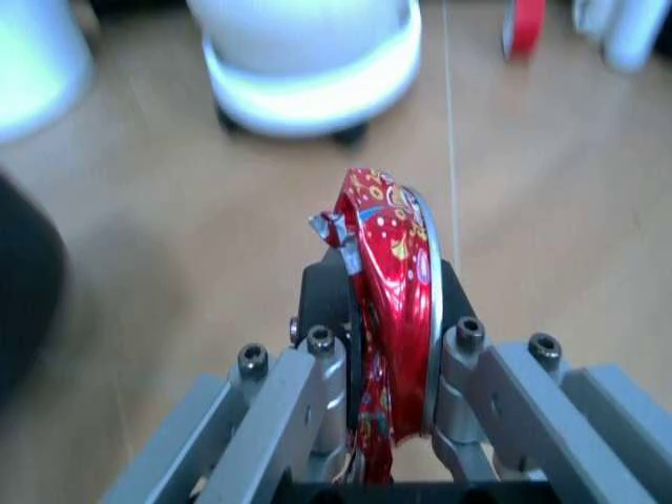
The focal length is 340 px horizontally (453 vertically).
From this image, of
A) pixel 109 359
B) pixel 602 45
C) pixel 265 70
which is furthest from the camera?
pixel 602 45

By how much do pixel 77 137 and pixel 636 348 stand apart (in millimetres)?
973

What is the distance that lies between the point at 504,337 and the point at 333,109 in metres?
0.347

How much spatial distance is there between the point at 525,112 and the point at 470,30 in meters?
0.261

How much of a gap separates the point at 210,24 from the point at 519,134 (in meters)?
0.522

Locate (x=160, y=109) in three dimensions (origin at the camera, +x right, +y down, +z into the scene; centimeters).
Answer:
(-37.3, -23.7, 72.4)

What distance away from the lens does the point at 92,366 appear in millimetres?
429

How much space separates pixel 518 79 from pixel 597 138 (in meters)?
0.171

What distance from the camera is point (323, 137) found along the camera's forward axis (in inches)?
24.34

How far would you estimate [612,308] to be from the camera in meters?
0.402

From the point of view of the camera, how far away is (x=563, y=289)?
1.378 feet

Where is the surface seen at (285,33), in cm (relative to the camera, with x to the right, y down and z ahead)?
(-6.9, -23.6, 47.6)

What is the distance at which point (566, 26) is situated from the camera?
2.430 feet

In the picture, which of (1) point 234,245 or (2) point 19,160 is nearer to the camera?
(1) point 234,245

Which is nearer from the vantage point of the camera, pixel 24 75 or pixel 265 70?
pixel 265 70

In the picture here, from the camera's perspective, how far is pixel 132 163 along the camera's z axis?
63.6 centimetres

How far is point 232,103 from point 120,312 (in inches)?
11.78

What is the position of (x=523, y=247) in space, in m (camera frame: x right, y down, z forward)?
(0.257, -0.010, 0.457)

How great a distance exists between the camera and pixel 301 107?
53.2 centimetres

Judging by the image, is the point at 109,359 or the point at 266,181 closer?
the point at 109,359

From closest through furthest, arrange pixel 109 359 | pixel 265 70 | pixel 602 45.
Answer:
pixel 109 359 < pixel 265 70 < pixel 602 45

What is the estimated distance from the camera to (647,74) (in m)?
0.626

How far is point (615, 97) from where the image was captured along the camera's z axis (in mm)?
599
